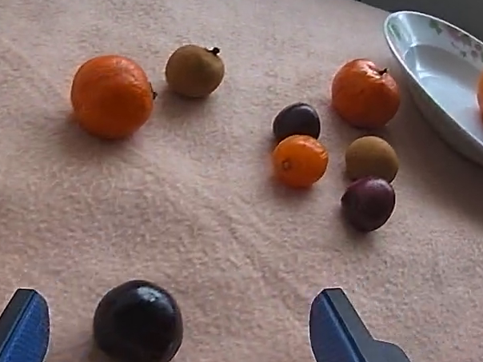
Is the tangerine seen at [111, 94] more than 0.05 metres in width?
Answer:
No.
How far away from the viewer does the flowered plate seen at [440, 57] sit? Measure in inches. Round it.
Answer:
Roughly 14 inches.
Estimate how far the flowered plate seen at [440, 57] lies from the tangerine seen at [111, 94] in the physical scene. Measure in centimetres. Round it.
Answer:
Roughly 29 centimetres.
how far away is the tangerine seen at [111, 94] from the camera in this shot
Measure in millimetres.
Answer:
Roughly 201 millimetres.
